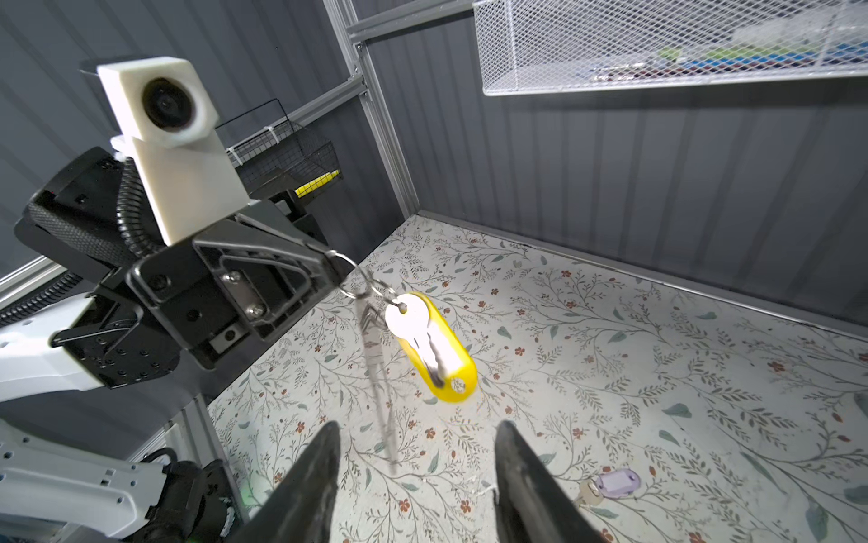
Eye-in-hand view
**Question:** Quick check: fingertips to the lilac key, along the approach axis, how far, in mm?
**Answer:** approx. 163 mm

**Question:** Lateral shift needed to align the end effector with the lilac key, in mm?
**Answer:** 241 mm to the right

**Question:** In the gripper's camera frame: up or down to point at the lilac key?
**Answer:** down

